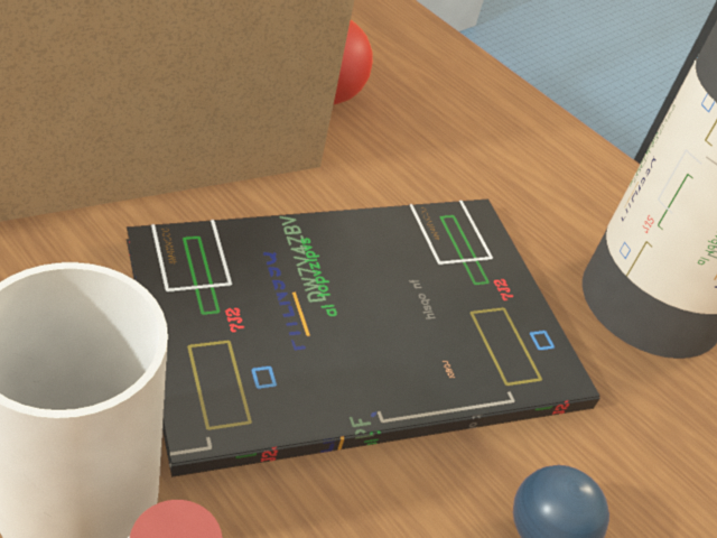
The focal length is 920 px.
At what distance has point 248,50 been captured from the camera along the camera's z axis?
1.644 feet

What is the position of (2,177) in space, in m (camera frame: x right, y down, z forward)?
(-0.192, -0.049, 0.489)

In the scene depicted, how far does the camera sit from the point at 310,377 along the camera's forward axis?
0.46 meters

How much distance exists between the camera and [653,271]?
19.68 inches

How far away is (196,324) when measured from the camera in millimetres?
472

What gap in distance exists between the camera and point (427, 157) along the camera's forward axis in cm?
62.2

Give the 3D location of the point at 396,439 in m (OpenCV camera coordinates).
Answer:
(0.019, 0.085, 0.458)

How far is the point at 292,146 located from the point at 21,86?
17.2 cm

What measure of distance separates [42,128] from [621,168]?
0.39m

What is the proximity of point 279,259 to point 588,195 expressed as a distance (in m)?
0.23

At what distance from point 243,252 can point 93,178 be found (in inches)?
3.78

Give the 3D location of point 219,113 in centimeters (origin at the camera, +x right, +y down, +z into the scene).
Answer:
(-8.0, -8.9, 52.4)

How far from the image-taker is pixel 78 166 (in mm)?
506

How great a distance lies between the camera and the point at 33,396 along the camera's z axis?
0.39 meters

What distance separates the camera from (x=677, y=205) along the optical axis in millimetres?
473

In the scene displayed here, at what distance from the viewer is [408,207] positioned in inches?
22.28

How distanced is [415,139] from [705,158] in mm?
227

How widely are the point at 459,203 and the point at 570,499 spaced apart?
0.742 feet
